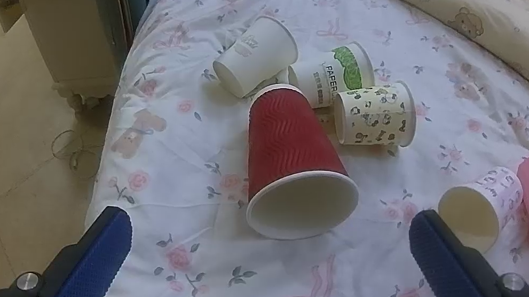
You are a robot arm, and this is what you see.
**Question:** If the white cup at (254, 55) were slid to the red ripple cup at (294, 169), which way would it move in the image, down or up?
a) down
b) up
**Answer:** a

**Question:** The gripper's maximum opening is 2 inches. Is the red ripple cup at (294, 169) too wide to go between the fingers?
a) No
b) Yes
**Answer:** b

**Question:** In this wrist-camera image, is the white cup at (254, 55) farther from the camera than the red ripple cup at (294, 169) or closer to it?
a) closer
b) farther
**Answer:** b

